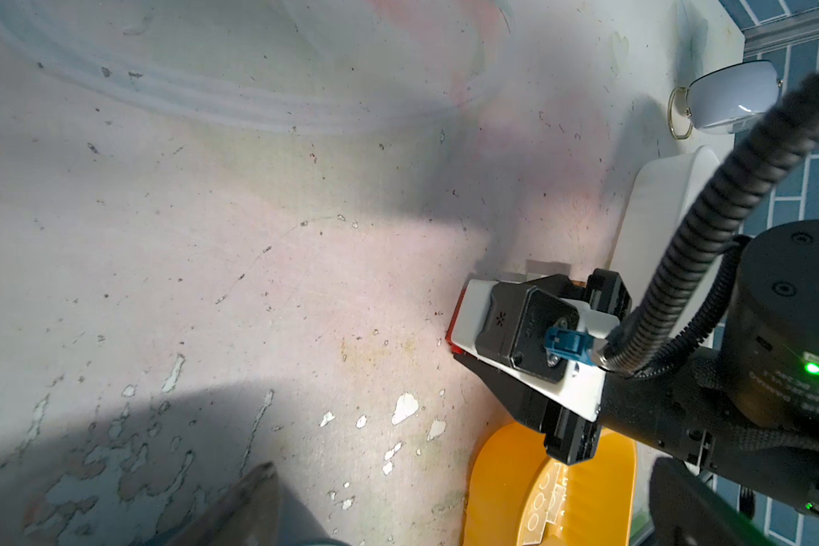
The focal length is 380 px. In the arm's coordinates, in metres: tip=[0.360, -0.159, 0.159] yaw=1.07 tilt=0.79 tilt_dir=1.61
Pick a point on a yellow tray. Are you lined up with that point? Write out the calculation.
Yellow tray: pixel (514, 476)
Going straight down, the gripper lands at: (277, 336)
Gap right in the picture ≈ 0.136 m
Gap up in the picture ≈ -0.111 m
Picture right, in the arm's axes = (cos(yaw), sin(yaw)) = (cos(1.07), sin(1.07)) = (0.480, 0.877)
Picture up, in the arm's axes = (-sin(yaw), cos(yaw)) = (-0.877, 0.480)
Move = gap right × picture right + gap up × picture up = 0.136 × (0.480, 0.877) + (-0.111) × (-0.877, 0.480) = (0.163, 0.066) m
New position = tip + move = (0.360, -0.159) + (0.163, 0.066) = (0.523, -0.093) m
Length of the move = √(0.163² + 0.066²) = 0.176 m
Lined up (within 0.02 m)? 0.176 ≥ 0.02, so no
